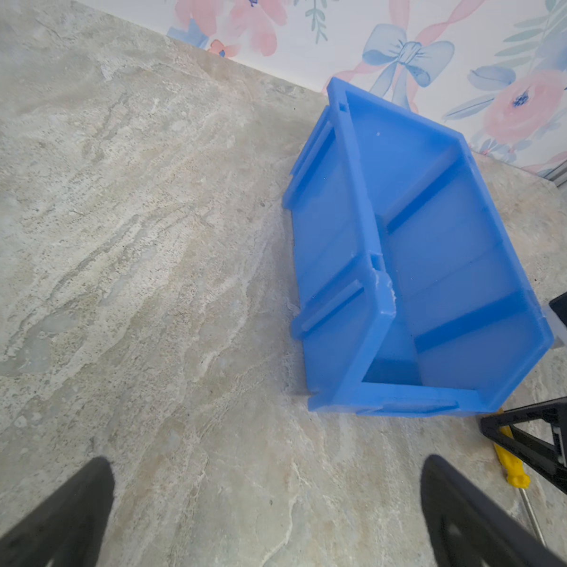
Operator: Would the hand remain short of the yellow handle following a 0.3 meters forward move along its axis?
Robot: No
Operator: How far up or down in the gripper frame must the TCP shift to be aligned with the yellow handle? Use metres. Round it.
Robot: 0.19 meters down
